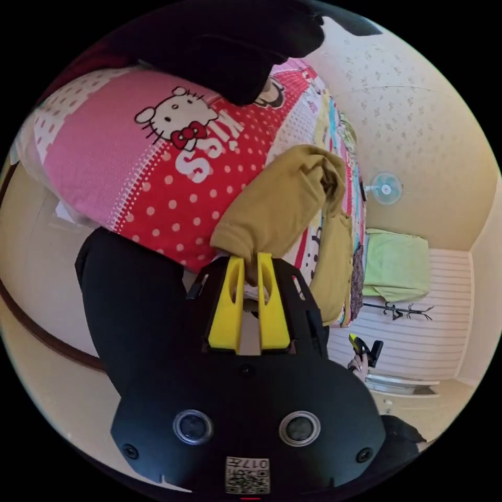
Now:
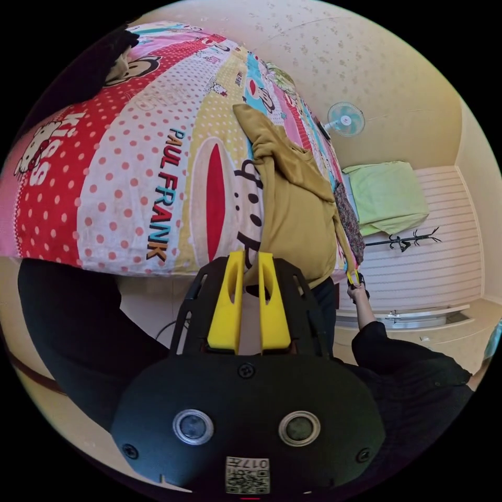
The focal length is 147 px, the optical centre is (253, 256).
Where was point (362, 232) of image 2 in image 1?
[363, 292]
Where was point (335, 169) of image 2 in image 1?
[361, 230]
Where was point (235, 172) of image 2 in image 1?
[312, 237]
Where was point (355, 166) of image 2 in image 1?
[378, 229]
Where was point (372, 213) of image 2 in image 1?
[377, 277]
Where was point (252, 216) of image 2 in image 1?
[311, 271]
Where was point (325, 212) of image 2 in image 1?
[344, 272]
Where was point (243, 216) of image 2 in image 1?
[307, 270]
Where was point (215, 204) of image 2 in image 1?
[299, 259]
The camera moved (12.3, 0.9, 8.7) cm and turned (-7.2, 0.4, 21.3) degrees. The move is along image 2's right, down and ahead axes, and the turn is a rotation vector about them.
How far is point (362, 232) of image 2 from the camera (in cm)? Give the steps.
In image 1: (363, 292)
Lens distortion: too large to triangulate
Depth ≈ 177.4 cm
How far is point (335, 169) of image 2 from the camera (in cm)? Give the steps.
In image 1: (361, 230)
Lens distortion: too large to triangulate
Depth ≈ 95.7 cm
